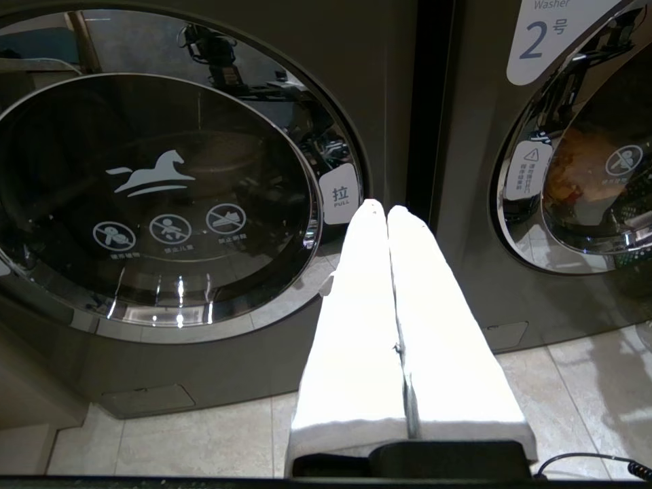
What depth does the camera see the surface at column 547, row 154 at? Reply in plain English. The surface at column 547, row 154 has a depth from the camera of 60.8 centimetres.
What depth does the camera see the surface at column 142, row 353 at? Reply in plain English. The surface at column 142, row 353 has a depth from the camera of 83.0 centimetres.
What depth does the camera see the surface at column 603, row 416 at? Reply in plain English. The surface at column 603, row 416 has a depth from the camera of 93.0 centimetres.
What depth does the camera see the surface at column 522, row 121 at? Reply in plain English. The surface at column 522, row 121 has a depth from the camera of 56.8 centimetres.
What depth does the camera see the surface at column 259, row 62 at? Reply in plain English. The surface at column 259, row 62 has a depth from the camera of 47.0 centimetres.
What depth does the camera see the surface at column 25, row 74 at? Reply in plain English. The surface at column 25, row 74 has a depth from the camera of 45.6 centimetres.
